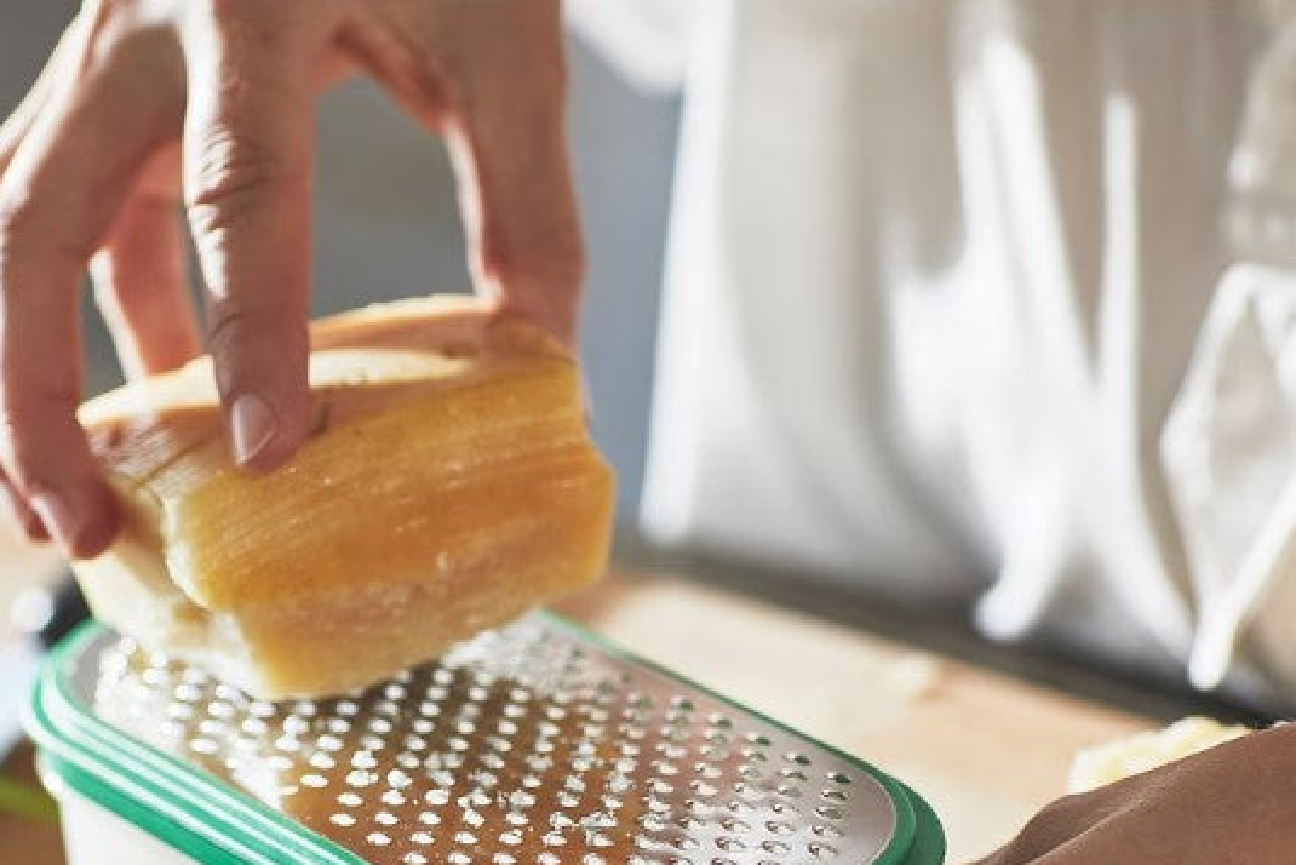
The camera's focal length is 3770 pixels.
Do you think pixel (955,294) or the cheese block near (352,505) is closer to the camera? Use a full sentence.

Comparing how far pixel (955,294) and the cheese block near (352,505) are from the camera, the nearer is the cheese block near (352,505).

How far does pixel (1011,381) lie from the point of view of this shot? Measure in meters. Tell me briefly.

The z-distance from the camera to pixel (1011,381) is 0.735 meters.

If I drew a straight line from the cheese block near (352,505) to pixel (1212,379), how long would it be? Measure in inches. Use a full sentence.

The 3D distance between the cheese block near (352,505) and pixel (1212,379) comes to 7.6 inches.

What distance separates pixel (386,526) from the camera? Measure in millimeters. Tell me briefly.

Measured from the camera, pixel (386,526) is 568 millimeters away.

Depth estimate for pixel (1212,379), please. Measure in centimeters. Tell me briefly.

The distance between the lens and pixel (1212,379) is 68.2 centimeters.

